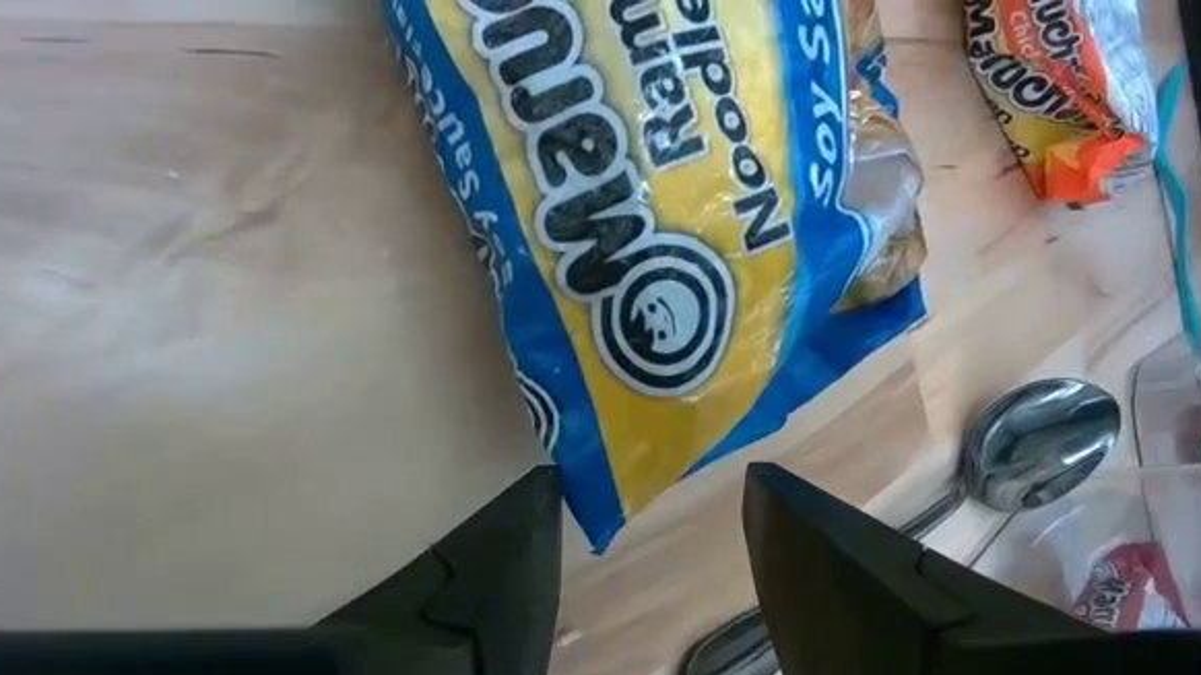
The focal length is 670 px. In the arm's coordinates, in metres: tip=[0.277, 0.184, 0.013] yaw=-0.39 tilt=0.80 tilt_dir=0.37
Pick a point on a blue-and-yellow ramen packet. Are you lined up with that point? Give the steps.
Blue-and-yellow ramen packet: pixel (661, 230)
Going straight down, the gripper lands at: (664, 494)
Error right in the picture ≈ -0.012 m
Error up in the picture ≈ 0.038 m
Picture right, in the arm's axes = (cos(yaw), sin(yaw)) = (cos(-0.39), sin(-0.39)) = (0.925, -0.380)
Picture up, in the arm's axes = (-sin(yaw), cos(yaw)) = (0.380, 0.925)
Move = error right · picture right + error up · picture up = -0.012 · (0.925, -0.380) + 0.038 · (0.380, 0.925) = (0.003, 0.040) m
Target = tip + move = (0.277, 0.184) + (0.003, 0.040) = (0.280, 0.224) m
Length of the move = √(0.003² + 0.040²) = 0.040 m
Lined up (within 0.02 m)? 0.040 ≥ 0.02, so no
